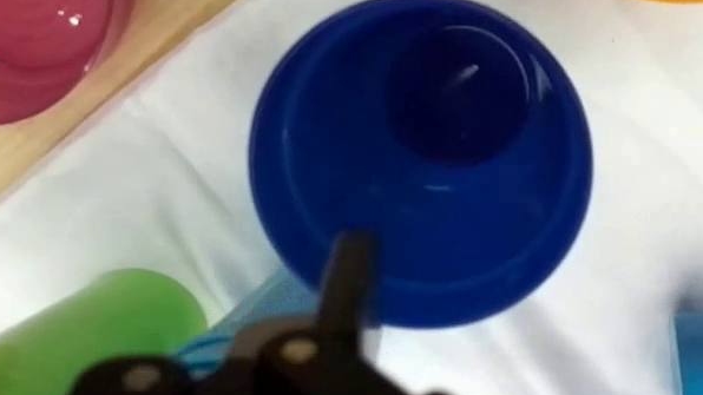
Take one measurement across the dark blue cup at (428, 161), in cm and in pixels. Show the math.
Physical size ≈ 9.2 cm
Edges: (269, 79), (575, 238)
Size in pixels = √((575 − 269)² + (238 − 79)²) = 345 px
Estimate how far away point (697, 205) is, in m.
0.37
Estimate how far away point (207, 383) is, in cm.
11.3
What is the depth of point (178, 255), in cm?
39.2
